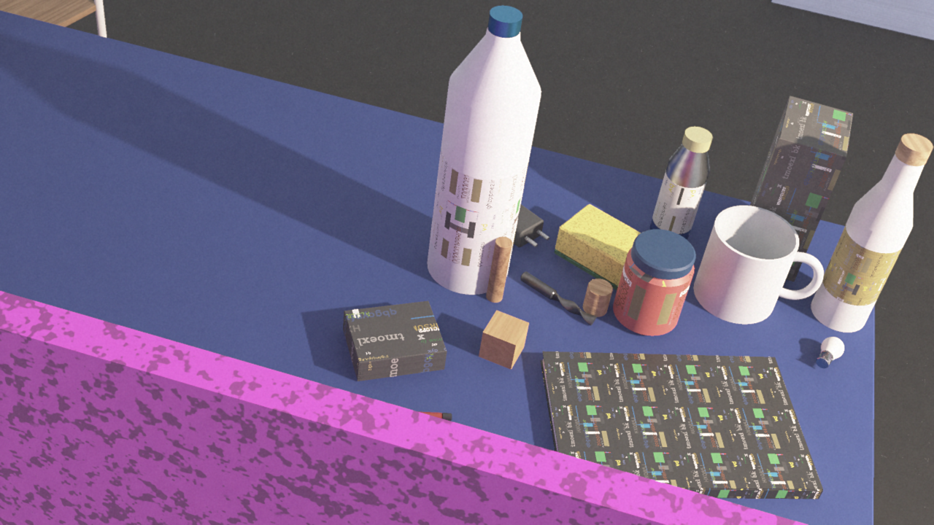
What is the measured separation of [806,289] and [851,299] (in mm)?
47

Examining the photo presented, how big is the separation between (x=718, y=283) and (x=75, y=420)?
2.682 ft

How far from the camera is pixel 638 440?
106.8 centimetres

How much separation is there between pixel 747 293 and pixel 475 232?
0.294 metres

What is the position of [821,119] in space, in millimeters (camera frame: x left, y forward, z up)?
(-376, 1211, 151)

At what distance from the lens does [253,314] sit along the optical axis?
1152 millimetres

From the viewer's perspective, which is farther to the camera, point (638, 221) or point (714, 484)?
point (638, 221)

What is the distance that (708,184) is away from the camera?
2.556m

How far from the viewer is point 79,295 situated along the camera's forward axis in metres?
1.144

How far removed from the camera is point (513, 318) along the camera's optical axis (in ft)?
3.739

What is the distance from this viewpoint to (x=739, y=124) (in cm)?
274.8

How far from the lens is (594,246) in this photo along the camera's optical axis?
1229 mm

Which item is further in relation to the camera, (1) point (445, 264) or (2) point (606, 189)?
(2) point (606, 189)

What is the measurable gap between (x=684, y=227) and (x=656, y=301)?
0.171 metres

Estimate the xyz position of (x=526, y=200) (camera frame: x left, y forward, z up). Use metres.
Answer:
(-0.070, 1.338, 0.073)

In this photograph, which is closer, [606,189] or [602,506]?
[602,506]

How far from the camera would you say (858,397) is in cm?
116.1
